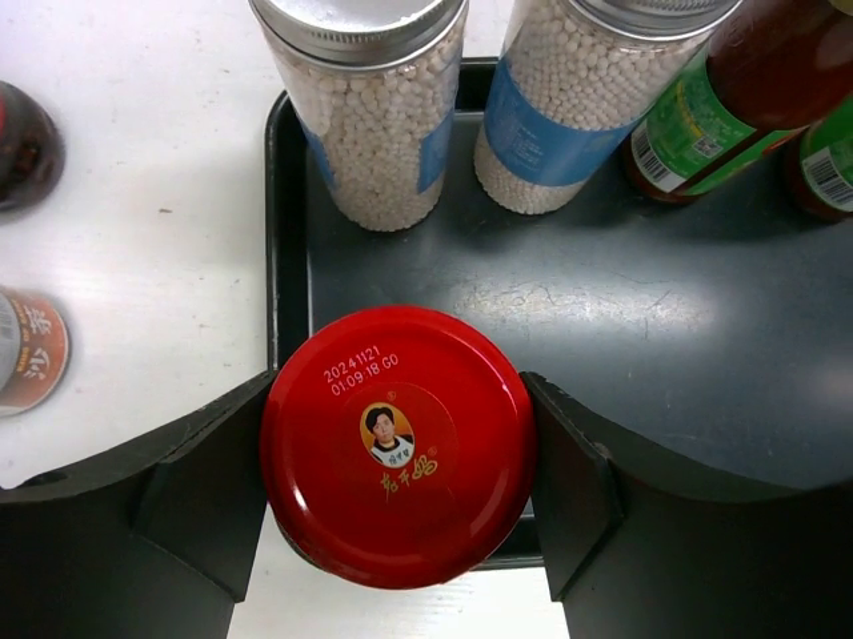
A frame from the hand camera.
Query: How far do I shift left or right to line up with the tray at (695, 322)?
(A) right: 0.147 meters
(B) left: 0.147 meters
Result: A
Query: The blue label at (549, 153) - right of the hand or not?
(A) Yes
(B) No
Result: A
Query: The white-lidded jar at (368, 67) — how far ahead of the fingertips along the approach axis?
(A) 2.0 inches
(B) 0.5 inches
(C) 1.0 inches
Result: A
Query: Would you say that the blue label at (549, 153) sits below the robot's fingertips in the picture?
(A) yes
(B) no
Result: B
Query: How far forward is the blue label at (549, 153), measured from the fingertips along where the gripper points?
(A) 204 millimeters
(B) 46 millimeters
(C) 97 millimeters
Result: C
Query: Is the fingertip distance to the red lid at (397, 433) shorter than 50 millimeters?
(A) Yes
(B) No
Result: A
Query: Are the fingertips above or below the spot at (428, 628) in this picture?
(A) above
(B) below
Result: A
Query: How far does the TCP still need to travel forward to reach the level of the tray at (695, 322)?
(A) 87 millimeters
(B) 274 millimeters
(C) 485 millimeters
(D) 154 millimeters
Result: A
